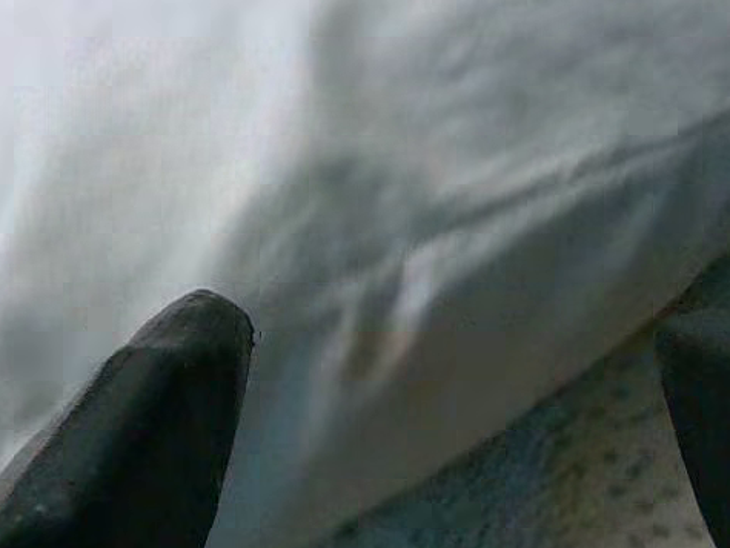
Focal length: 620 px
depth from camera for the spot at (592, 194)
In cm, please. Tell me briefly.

Maybe 18.9 cm.

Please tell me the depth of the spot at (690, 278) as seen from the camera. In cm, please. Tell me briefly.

Maybe 25.0 cm.

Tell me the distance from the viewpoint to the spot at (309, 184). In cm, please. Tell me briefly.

About 15.3 cm from the camera.

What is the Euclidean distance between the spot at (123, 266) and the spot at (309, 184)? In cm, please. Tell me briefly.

Roughly 4.6 cm.

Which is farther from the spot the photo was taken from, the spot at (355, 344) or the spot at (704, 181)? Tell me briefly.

The spot at (704, 181) is further.

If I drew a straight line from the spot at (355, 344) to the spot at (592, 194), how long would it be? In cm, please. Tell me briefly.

It comes to 9.1 cm.

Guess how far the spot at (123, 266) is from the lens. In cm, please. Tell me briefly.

Maybe 13.5 cm.

